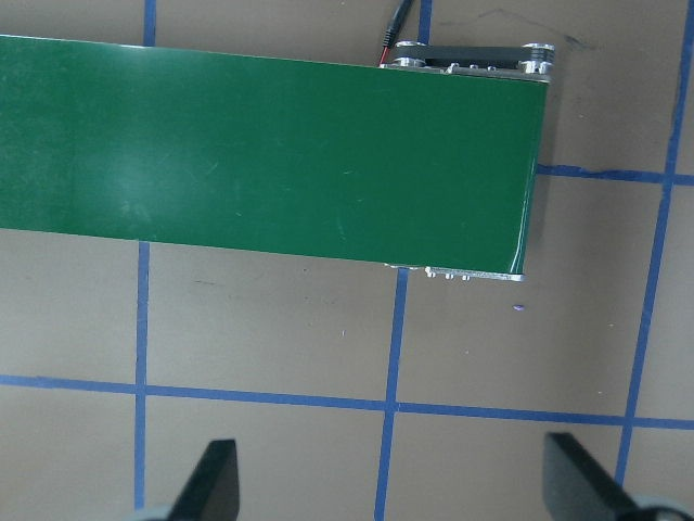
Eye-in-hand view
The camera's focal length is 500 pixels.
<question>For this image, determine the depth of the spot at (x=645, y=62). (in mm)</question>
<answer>~450 mm.</answer>
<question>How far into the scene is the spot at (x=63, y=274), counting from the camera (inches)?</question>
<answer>~18.6 in.</answer>
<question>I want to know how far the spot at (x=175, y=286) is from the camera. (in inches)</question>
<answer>~18.7 in.</answer>
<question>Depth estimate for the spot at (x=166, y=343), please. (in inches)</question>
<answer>~19.0 in.</answer>
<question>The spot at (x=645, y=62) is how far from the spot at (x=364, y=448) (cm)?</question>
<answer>~44.8 cm.</answer>
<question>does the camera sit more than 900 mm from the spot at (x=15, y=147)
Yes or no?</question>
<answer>No.</answer>
